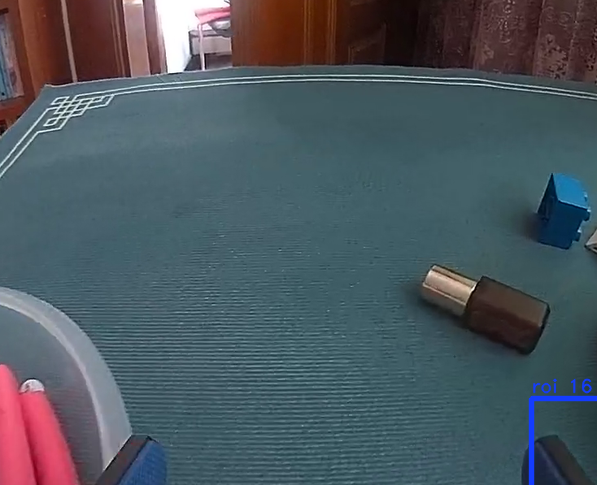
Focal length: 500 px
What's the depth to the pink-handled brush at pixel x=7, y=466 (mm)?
130 millimeters from the camera.
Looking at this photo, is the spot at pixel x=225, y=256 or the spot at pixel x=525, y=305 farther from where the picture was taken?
Farther: the spot at pixel x=225, y=256
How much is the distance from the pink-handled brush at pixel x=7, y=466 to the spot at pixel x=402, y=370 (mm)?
Approximately 156 millimeters.
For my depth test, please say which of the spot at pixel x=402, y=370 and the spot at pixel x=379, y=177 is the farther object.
Farther: the spot at pixel x=379, y=177
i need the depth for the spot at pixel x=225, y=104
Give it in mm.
Roughly 425 millimeters from the viewpoint.
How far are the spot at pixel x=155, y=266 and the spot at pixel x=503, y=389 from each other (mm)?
180 millimeters or so.
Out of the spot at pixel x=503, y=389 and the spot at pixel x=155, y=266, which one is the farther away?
That's the spot at pixel x=155, y=266.
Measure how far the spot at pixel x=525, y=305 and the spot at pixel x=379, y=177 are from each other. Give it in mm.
Close to 145 millimeters.
